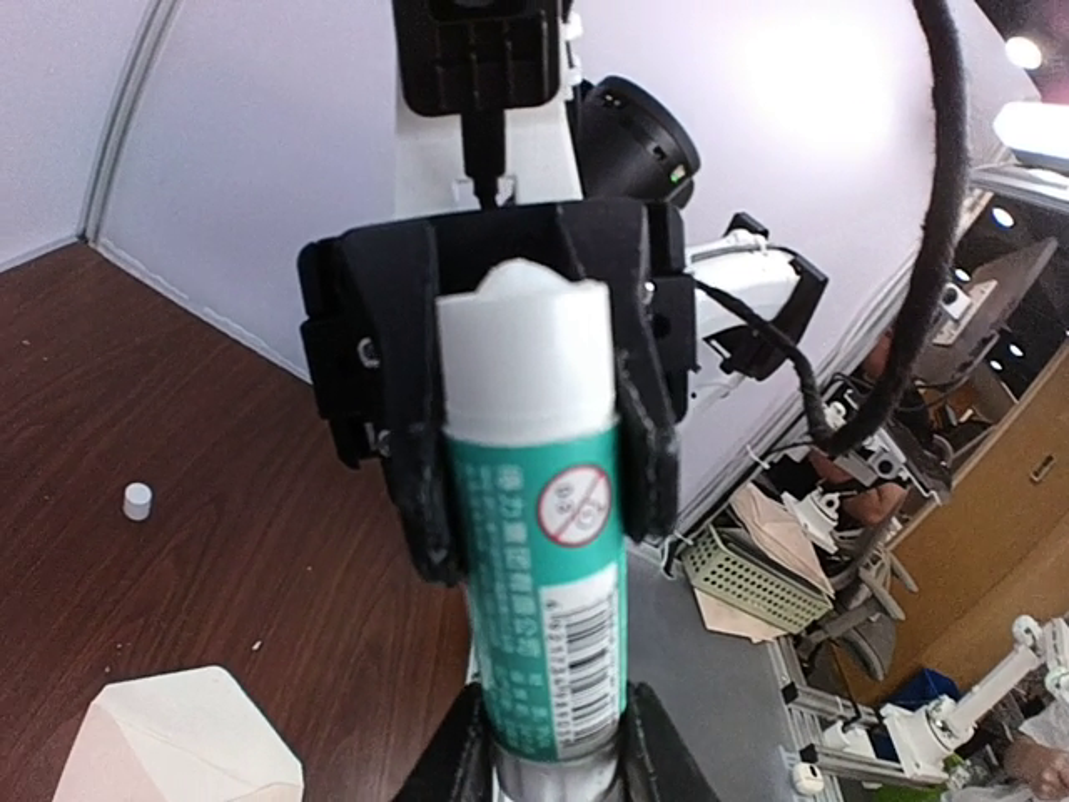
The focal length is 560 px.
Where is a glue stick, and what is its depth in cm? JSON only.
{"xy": [528, 375], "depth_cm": 6.2}
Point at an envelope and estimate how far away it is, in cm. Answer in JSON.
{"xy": [184, 736], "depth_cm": 28.5}
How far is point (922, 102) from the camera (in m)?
0.528
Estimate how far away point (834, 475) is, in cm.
128.5
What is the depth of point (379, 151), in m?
0.590
